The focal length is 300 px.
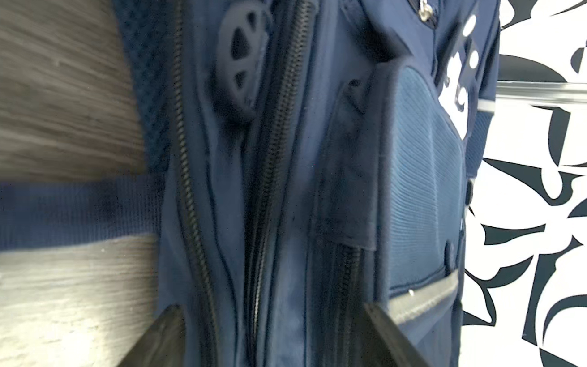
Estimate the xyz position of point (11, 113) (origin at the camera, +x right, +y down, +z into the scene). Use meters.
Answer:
(-0.089, -0.021, 0.086)

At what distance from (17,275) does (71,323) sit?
2.9 cm

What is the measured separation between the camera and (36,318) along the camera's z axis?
0.107 metres

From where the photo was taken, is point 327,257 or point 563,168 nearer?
point 327,257

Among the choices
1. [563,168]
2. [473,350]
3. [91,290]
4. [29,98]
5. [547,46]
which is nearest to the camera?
[29,98]

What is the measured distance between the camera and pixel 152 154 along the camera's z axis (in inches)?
4.84

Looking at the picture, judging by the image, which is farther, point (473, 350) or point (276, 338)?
point (473, 350)

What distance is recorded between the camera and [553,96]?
2.217 feet

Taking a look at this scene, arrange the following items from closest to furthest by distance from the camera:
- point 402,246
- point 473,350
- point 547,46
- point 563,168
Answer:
1. point 402,246
2. point 547,46
3. point 563,168
4. point 473,350

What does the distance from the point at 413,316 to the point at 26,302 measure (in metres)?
0.169

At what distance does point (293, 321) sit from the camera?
122mm

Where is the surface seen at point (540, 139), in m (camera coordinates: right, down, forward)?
(0.529, -0.092, 0.691)

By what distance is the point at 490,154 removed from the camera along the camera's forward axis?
0.740m

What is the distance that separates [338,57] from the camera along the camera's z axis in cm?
12.2

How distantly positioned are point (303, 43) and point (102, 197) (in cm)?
9.3

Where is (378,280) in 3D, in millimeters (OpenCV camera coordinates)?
(30, 32, 114)

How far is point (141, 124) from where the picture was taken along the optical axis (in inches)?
4.66

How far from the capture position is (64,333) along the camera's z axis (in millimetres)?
116

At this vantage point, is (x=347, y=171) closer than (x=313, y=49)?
No

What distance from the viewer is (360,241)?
0.116 meters

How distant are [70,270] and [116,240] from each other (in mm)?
18

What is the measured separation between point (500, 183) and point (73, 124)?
0.828 metres

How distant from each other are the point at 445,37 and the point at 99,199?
0.235 m
